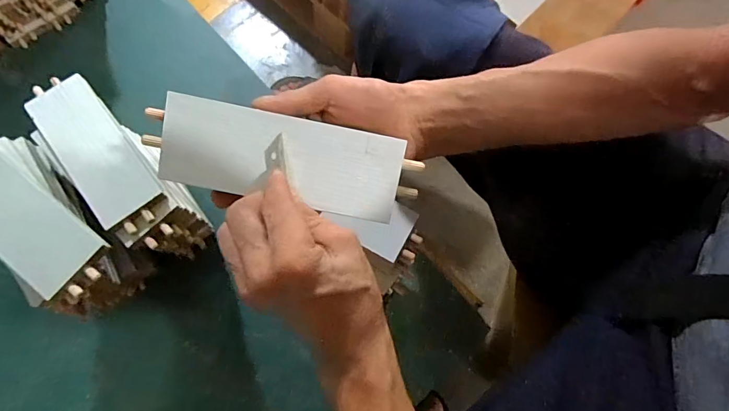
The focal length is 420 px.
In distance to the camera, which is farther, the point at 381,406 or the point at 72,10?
the point at 72,10

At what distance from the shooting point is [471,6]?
0.36m

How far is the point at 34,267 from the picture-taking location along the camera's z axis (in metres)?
0.38

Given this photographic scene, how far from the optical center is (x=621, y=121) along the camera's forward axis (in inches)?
12.85

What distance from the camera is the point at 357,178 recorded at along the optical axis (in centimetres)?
31.4

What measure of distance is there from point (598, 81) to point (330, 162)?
207 millimetres

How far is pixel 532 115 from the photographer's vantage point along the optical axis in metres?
0.32

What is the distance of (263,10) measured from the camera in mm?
934

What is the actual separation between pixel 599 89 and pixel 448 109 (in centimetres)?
11.0

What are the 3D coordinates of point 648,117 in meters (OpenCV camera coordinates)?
(0.219, -0.068, 0.324)

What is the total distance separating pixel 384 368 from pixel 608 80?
261 millimetres

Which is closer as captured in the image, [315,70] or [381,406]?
[381,406]

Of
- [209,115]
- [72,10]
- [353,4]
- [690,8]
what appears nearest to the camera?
[209,115]

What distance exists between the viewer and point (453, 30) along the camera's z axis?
0.36 metres

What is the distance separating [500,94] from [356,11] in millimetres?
175

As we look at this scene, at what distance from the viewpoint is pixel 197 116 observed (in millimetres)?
304

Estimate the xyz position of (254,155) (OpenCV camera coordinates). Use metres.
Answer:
(-0.082, -0.037, 0.311)

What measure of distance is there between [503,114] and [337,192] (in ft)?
0.46

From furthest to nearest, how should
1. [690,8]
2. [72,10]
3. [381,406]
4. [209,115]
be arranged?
1. [690,8]
2. [72,10]
3. [209,115]
4. [381,406]

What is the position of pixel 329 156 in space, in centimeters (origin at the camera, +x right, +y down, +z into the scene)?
(-2.6, -3.6, 31.2)

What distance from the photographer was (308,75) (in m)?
0.87

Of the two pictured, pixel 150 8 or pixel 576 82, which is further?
pixel 150 8

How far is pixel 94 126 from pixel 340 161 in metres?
0.31
